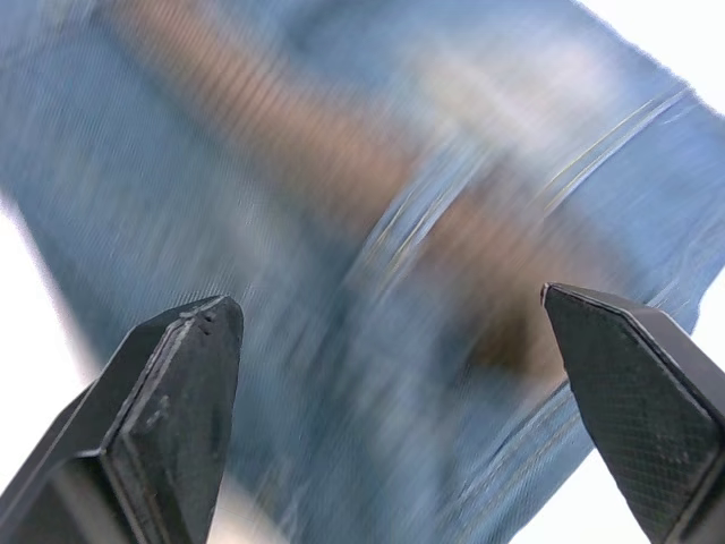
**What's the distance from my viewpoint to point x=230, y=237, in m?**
~0.136 m

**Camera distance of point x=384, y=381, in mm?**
~115 mm

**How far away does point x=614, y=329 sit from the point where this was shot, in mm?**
~75 mm

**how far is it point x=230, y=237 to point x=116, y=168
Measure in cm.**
~5.0 cm

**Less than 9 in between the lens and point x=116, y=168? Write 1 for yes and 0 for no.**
1

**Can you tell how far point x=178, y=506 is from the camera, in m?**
~0.063 m

